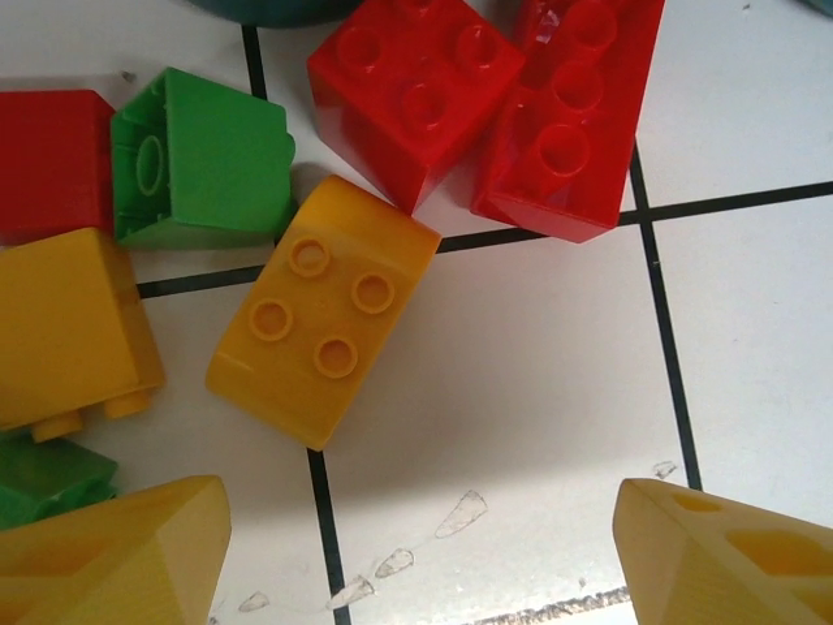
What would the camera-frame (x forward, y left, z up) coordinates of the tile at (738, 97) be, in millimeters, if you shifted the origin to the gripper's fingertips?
(55, -93, 98)

